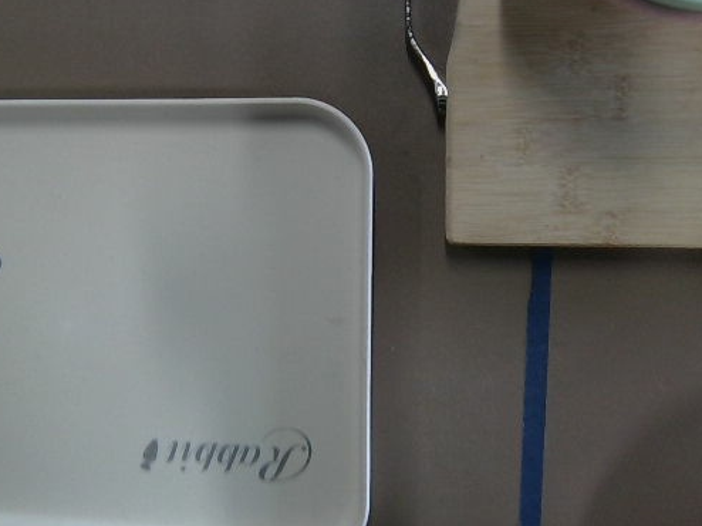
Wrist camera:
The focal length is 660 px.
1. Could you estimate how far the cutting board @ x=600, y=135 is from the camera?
27 centimeters
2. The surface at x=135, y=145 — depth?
32 centimeters
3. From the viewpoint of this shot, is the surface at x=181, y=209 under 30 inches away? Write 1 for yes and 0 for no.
1
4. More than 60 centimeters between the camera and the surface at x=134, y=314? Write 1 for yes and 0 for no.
0
